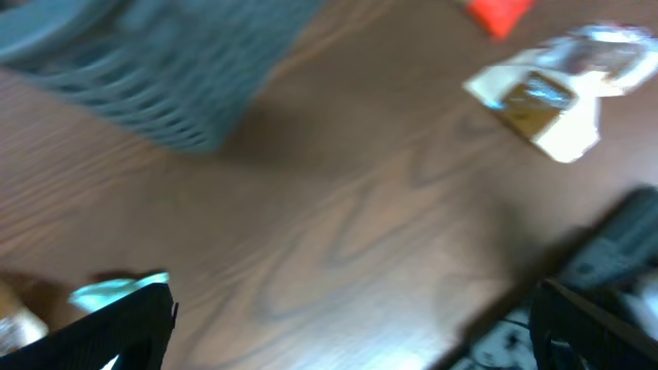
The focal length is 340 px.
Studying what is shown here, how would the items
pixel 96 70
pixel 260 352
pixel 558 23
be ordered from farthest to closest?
pixel 558 23, pixel 260 352, pixel 96 70

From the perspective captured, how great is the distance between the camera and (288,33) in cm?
39.9

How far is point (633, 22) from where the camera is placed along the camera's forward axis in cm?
46.6

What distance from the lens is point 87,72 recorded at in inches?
7.21

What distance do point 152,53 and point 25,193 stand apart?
326 mm

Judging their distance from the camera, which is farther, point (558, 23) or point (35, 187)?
point (558, 23)

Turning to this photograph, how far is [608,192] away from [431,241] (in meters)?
0.233

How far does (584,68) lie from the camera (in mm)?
388

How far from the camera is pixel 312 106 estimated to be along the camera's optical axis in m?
0.426

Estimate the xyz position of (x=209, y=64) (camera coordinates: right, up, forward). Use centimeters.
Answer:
(-10.1, 10.0, 27.4)

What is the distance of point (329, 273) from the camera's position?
380 mm

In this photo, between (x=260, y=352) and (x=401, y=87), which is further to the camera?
(x=401, y=87)

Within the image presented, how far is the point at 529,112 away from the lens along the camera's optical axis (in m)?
0.401

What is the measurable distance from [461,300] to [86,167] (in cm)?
47.0

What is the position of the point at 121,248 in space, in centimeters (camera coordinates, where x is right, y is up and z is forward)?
(-24.0, -7.2, 38.0)

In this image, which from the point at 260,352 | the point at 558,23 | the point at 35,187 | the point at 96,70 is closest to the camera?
the point at 96,70

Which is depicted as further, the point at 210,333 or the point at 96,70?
the point at 210,333

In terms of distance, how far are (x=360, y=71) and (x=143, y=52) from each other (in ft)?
0.960

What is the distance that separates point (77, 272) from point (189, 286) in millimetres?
128

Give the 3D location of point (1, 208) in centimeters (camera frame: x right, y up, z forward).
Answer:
(-38.6, -2.7, 38.7)

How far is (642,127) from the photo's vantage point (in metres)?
0.430

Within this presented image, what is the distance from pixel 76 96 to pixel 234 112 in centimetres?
18.9

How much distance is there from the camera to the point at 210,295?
37.1cm
